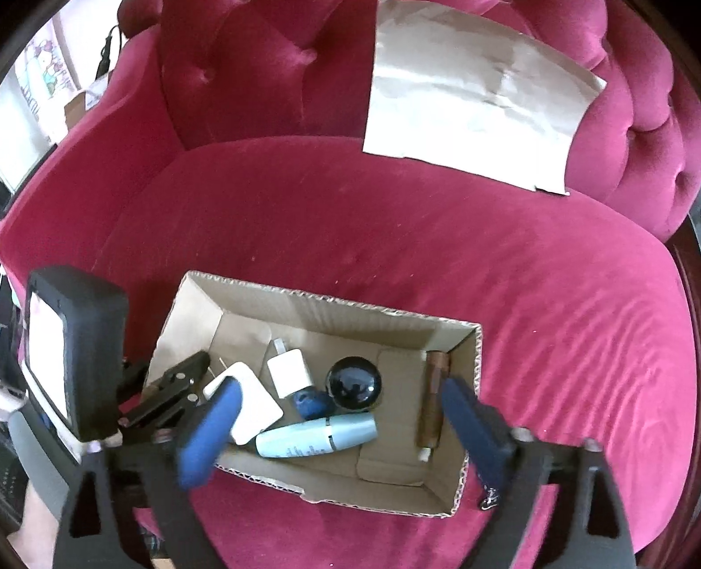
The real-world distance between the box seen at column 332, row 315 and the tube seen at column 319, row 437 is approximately 8.3 cm.
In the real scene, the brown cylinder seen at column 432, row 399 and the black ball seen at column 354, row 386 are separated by 6.3 cm, point to point.
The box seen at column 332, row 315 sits 18.0 cm from the camera.
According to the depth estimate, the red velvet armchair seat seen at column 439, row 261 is 24.9 cm from the camera.
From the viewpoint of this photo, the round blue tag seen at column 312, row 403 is 17.7 cm away.
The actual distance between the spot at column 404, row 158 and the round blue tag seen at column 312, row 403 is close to 30.4 cm.
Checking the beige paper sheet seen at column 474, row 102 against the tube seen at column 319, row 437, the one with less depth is the tube.
